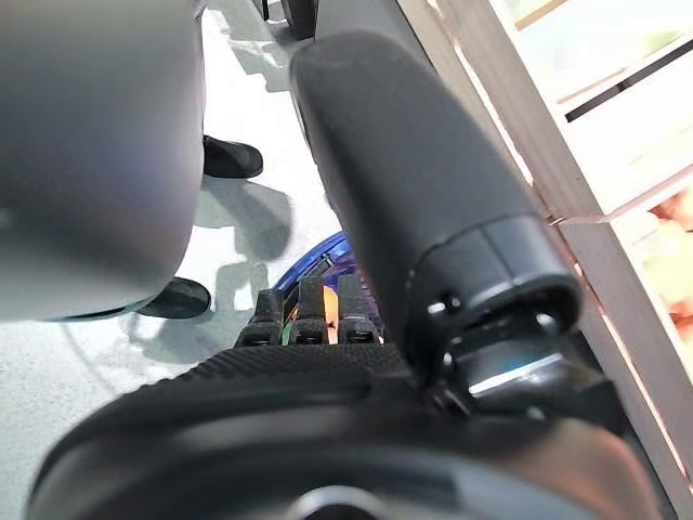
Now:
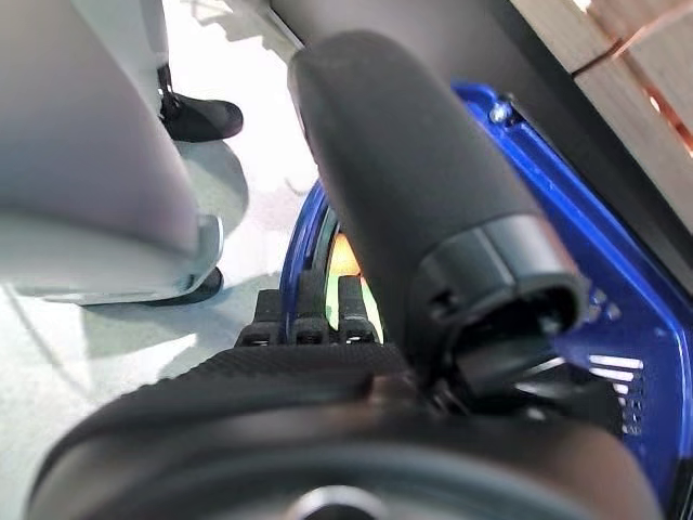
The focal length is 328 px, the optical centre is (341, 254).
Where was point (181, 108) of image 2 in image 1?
[210, 148]
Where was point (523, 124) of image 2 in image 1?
hidden
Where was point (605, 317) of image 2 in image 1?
hidden
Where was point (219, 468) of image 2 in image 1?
on the gripper
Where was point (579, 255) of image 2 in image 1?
hidden
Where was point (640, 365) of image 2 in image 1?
hidden
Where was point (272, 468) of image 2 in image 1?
on the gripper
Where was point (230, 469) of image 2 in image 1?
on the gripper
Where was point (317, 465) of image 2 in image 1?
on the gripper
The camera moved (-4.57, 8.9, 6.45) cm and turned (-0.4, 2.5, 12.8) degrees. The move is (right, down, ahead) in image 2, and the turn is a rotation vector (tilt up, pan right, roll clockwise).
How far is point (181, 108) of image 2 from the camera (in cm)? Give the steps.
Same point in image 1: (210, 148)
Lens distortion: small
With the camera's turn undone = (210, 148) rotated by (0.4, -2.5, -12.8) degrees = (172, 177)
Shift in y = 177 - 108 = 69 px
Pixels from centre = 177 - 254 = -77 px
Depth = (focal length * move down - pixels from centre * move ahead) / shift = (328 * 8.9 - (-77) * 6.45) / 69 = (2919.2 - (-496.65)) / 69 = 3415.85 / 69 = 49.5 cm
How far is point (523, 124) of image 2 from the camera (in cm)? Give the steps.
Same point in image 1: hidden, so can't triangulate
Depth by eye: about 30.9 cm
